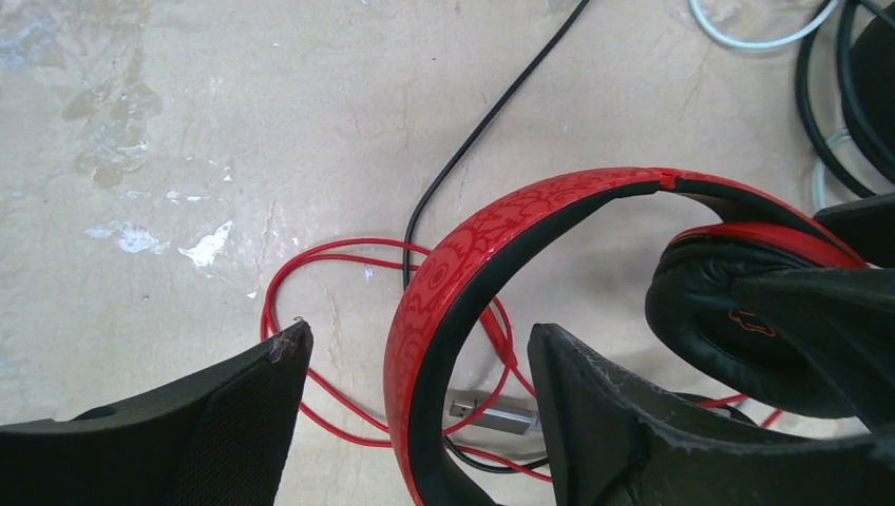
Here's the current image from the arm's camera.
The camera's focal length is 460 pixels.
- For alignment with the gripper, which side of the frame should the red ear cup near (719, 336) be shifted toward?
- left
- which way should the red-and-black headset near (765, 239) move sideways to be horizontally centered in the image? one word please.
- left
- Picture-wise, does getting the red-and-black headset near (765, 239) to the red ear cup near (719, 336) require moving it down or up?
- down
